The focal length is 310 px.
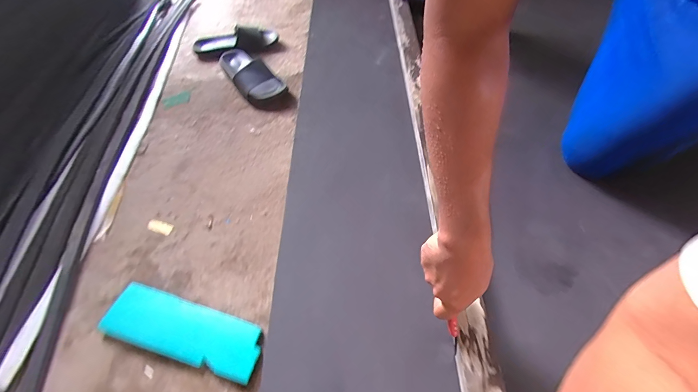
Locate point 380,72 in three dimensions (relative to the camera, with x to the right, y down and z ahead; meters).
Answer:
(0.087, -0.344, 0.856)

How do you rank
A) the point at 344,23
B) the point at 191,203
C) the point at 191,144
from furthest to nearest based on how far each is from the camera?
1. the point at 344,23
2. the point at 191,144
3. the point at 191,203

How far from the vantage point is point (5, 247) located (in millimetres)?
672

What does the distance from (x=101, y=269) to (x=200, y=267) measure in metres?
0.184

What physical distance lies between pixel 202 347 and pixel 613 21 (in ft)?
2.865

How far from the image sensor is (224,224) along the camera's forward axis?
64.3cm

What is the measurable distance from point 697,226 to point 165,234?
3.288 feet

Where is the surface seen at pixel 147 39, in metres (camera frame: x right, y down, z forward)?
(-0.680, -0.530, 1.036)

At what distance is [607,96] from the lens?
54.9 centimetres

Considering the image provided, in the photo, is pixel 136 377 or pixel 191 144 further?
pixel 191 144

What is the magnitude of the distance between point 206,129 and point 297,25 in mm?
522

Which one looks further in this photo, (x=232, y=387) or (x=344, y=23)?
(x=344, y=23)

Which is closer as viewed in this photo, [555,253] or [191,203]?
[555,253]

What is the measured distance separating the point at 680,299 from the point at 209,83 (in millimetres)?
1045

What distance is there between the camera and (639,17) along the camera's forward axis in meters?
0.468

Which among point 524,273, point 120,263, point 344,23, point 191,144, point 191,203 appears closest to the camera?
point 524,273

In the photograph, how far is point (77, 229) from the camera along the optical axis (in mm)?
638

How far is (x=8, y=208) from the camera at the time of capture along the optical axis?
2.140 ft

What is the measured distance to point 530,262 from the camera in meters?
0.550

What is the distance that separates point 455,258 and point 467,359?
16.7 cm

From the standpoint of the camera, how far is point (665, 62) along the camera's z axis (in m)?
0.460

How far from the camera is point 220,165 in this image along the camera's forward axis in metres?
0.733

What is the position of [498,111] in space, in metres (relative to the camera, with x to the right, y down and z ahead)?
(0.160, -0.091, 0.328)
